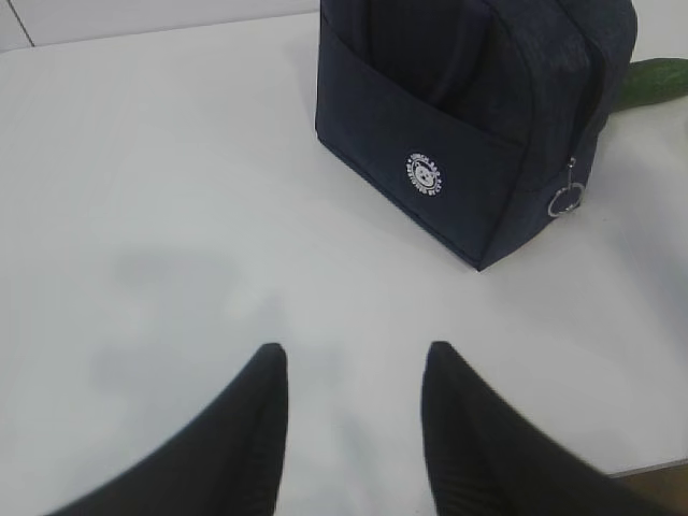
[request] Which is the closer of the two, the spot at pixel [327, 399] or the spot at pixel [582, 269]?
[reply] spot at pixel [327, 399]
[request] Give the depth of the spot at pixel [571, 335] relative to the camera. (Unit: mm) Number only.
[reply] 380
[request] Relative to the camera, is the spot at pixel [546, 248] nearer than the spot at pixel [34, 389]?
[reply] no
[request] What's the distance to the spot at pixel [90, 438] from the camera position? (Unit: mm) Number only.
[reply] 343
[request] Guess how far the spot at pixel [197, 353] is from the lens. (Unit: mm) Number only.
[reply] 377
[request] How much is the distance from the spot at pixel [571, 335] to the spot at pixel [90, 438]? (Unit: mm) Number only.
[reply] 332
